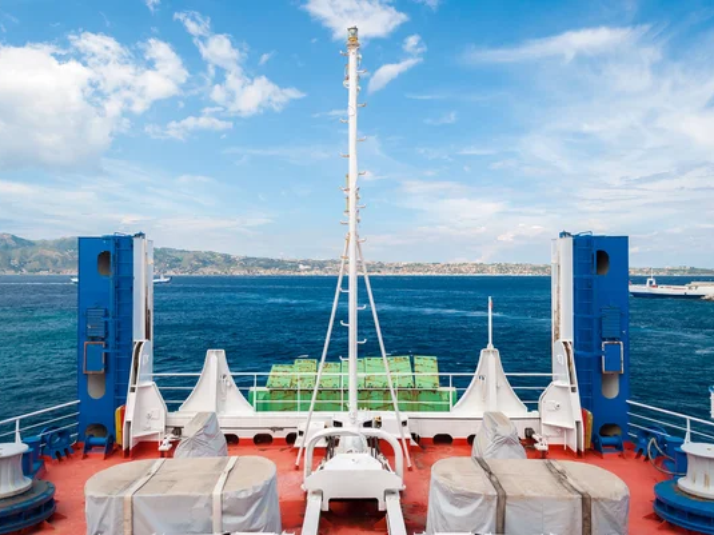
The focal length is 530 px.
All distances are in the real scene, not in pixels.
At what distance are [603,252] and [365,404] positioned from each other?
8417 mm

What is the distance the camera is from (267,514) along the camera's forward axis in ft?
21.4

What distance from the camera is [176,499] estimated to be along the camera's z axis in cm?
616

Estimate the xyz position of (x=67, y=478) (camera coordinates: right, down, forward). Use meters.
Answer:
(-5.40, 3.93, 9.84)

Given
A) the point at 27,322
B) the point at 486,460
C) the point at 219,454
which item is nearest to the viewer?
the point at 486,460

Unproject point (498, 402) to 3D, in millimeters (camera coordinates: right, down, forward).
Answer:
(3271, 3121, 12392)

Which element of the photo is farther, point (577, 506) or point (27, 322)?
point (27, 322)

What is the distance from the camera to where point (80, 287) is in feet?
39.7

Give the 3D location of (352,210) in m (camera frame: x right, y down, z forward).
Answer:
(-0.07, -1.02, 9.46)

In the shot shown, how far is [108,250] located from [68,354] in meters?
46.5

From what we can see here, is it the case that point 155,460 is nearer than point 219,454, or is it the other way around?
point 155,460

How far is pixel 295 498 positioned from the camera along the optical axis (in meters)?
9.09

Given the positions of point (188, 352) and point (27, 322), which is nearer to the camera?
point (188, 352)

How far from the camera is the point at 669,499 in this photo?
25.6ft

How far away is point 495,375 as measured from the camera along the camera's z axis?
40.8ft

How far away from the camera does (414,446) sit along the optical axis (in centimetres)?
1162

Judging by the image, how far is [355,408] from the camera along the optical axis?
9344mm

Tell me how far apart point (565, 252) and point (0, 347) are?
61.2m

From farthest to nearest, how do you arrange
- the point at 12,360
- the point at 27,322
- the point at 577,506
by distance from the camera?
the point at 27,322
the point at 12,360
the point at 577,506

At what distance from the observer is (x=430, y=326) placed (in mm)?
74366

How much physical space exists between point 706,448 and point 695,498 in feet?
2.36

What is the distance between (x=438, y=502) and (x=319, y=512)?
1.89 meters

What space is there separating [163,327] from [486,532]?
7263 cm
